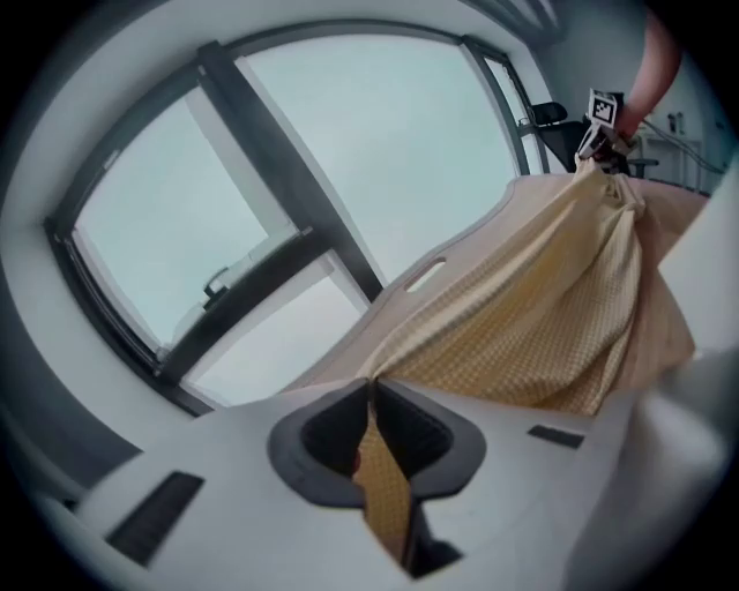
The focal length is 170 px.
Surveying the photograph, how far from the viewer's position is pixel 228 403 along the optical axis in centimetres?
59.7

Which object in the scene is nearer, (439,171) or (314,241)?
(314,241)

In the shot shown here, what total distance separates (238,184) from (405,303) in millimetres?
636

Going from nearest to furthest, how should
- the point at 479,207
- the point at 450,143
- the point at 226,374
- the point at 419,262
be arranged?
the point at 419,262 < the point at 226,374 < the point at 450,143 < the point at 479,207

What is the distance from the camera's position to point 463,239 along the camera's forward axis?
39.1 centimetres

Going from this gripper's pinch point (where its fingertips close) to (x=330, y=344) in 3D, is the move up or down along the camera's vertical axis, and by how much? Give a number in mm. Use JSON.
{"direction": "down", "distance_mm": 171}

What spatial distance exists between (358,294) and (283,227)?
0.370 meters

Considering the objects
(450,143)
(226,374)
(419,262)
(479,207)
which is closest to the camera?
(419,262)

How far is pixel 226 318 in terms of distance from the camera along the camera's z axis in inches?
19.26

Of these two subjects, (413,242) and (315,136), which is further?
(413,242)

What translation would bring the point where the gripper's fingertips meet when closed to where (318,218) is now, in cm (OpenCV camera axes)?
(-16.9, -28.4, 38.9)

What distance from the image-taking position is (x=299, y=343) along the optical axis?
674 mm

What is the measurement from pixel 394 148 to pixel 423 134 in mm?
208

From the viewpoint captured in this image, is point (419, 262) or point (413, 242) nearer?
point (419, 262)

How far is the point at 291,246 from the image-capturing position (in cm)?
51.0

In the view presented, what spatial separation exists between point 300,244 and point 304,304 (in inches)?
9.08

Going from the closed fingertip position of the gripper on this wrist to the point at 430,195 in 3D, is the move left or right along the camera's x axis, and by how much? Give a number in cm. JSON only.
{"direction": "right", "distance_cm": 28.0}

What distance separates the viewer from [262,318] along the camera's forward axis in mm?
574

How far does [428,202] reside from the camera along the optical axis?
76.4cm

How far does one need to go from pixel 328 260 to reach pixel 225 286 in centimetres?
37.9

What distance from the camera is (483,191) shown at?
90.9cm

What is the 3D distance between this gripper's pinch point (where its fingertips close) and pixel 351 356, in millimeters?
198

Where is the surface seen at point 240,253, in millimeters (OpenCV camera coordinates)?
(-446, -139, 511)

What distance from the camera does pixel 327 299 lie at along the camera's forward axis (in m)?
0.669

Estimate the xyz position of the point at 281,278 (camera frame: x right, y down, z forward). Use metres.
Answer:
(-0.294, -0.049, 0.536)

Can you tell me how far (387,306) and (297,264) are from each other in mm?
353

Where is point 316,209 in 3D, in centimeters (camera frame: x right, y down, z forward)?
(-16.3, -25.7, 48.7)
